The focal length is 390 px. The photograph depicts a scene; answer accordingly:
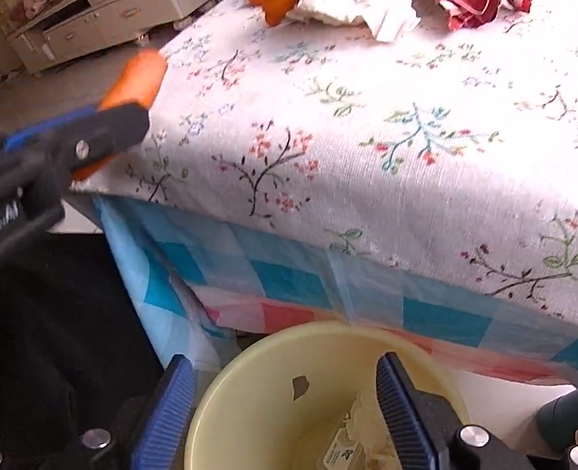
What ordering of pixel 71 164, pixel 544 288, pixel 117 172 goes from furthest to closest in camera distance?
pixel 117 172 → pixel 544 288 → pixel 71 164

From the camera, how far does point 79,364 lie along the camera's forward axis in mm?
230

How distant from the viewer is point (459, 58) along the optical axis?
0.184m

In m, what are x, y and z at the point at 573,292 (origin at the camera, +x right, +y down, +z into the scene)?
(0.115, 0.020, 0.124)

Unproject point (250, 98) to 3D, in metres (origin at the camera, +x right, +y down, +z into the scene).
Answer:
(-0.020, -0.073, 0.197)

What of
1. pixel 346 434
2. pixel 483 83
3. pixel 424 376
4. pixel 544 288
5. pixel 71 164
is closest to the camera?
pixel 71 164

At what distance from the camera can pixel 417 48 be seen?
201 mm

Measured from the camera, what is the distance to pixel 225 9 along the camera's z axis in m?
0.321

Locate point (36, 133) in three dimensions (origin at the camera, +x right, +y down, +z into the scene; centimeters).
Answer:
(-8.3, -3.6, 10.5)

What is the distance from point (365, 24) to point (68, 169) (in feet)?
0.706

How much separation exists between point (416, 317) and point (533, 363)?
10.0cm

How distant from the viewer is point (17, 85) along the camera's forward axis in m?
2.431

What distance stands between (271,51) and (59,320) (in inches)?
9.08

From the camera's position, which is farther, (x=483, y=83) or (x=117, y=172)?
(x=117, y=172)

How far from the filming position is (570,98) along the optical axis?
0.475 feet

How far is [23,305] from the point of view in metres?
0.205

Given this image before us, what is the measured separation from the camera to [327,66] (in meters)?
0.204

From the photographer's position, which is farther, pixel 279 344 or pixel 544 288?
pixel 279 344

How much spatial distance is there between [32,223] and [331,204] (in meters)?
0.117

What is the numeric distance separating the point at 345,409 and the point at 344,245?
1.050ft

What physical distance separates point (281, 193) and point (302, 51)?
4.29 inches

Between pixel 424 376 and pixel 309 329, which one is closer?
pixel 424 376

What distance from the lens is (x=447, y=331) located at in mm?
230
